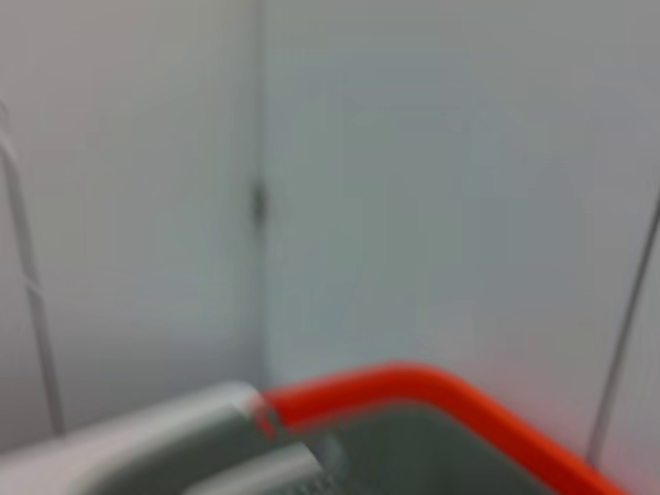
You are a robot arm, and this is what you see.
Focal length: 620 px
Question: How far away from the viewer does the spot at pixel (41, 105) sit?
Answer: The distance between the lens and the spot at pixel (41, 105) is 0.598 metres.

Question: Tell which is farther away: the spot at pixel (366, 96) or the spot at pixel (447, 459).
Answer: Seen from the camera, of the spot at pixel (366, 96) and the spot at pixel (447, 459) the further one is the spot at pixel (366, 96).

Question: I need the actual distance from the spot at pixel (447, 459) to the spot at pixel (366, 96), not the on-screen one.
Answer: The straight-line distance between the spot at pixel (447, 459) and the spot at pixel (366, 96) is 0.301 metres.

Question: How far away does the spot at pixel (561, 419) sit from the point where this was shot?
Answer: The z-distance from the camera to the spot at pixel (561, 419) is 0.412 metres.

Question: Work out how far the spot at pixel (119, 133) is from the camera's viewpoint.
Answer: From where the picture was taken, the spot at pixel (119, 133) is about 0.631 metres away.

